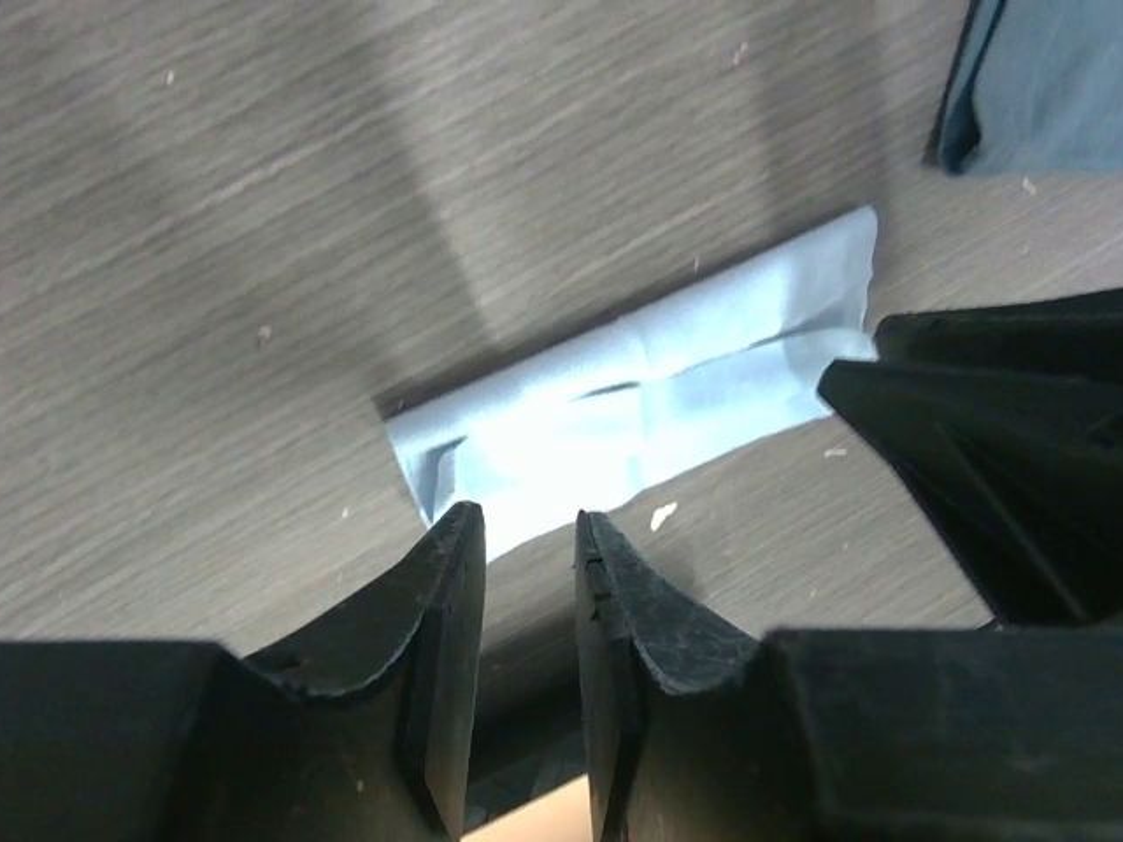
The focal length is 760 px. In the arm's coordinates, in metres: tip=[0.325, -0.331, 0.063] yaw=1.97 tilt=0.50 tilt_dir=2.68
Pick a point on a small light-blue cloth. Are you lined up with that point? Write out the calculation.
Small light-blue cloth: at (690, 378)
Going straight down, the gripper lands at: (460, 416)
Error right in the picture ≈ 0.063 m
Error up in the picture ≈ -0.002 m
Picture right, in the arm's axes = (cos(yaw), sin(yaw)) = (cos(1.97), sin(1.97)) = (-0.389, 0.921)
Picture up, in the arm's axes = (-sin(yaw), cos(yaw)) = (-0.921, -0.389)
Move = error right × picture right + error up × picture up = 0.063 × (-0.389, 0.921) + (-0.002) × (-0.921, -0.389) = (-0.023, 0.059) m
Goal = tip + move = (0.325, -0.331) + (-0.023, 0.059) = (0.302, -0.272) m
Length of the move = √((-0.023)² + 0.059²) = 0.063 m
Lined up (within 0.02 m)? 0.063 ≥ 0.02, so no
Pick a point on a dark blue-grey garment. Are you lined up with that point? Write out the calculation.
Dark blue-grey garment: at (1099, 83)
Going straight down, the gripper lands at: (460, 416)
Error right in the picture ≈ 0.178 m
Error up in the picture ≈ 0.066 m
Picture right, in the arm's axes = (cos(yaw), sin(yaw)) = (cos(1.97), sin(1.97)) = (-0.389, 0.921)
Picture up, in the arm's axes = (-sin(yaw), cos(yaw)) = (-0.921, -0.389)
Move = error right × picture right + error up × picture up = 0.178 × (-0.389, 0.921) + 0.066 × (-0.921, -0.389) = (-0.130, 0.138) m
Goal = tip + move = (0.325, -0.331) + (-0.130, 0.138) = (0.195, -0.193) m
Length of the move = √((-0.130)² + 0.138²) = 0.190 m
Lined up (within 0.02 m)? 0.190 ≥ 0.02, so no
